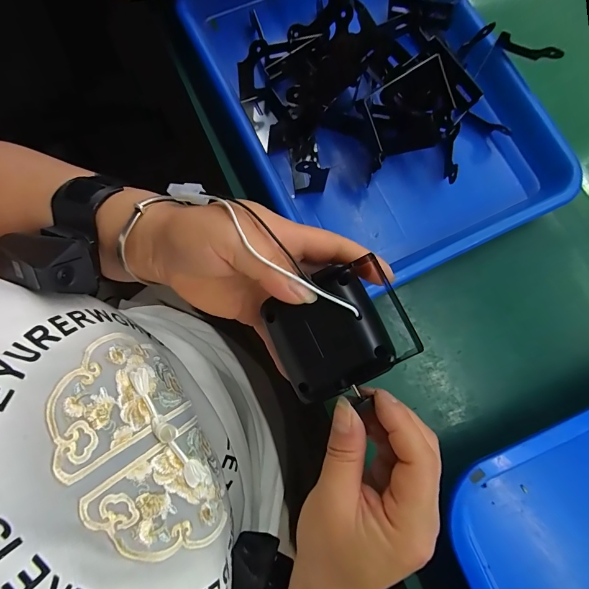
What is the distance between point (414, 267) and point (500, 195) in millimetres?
124

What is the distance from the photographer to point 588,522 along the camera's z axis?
273mm

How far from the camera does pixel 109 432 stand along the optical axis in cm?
19.1

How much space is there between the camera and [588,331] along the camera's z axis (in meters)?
0.31

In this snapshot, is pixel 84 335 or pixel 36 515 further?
pixel 84 335

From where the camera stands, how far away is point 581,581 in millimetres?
262

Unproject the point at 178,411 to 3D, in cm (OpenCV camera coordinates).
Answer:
(-7.7, 7.8, 23.6)

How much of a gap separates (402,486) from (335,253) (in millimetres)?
130

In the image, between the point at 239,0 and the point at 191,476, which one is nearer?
the point at 191,476

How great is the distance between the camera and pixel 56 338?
0.19m

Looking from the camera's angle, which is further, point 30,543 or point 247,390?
point 247,390

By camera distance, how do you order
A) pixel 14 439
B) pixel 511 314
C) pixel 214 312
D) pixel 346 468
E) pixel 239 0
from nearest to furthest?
pixel 14 439, pixel 346 468, pixel 214 312, pixel 511 314, pixel 239 0

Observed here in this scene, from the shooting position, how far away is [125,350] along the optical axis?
0.733 feet

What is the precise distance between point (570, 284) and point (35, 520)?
40.7 cm

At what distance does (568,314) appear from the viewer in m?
0.31

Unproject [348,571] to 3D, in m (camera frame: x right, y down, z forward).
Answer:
(0.027, 0.137, 0.176)

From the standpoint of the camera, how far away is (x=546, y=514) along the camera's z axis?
27.0 cm

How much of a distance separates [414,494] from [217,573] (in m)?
0.12

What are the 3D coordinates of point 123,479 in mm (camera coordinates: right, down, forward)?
(-90, 98, 187)

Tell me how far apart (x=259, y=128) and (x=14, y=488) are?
345 millimetres

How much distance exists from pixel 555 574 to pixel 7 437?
0.36 meters

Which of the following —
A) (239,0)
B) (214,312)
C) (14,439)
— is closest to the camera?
(14,439)

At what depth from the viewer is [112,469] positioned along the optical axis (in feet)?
0.61
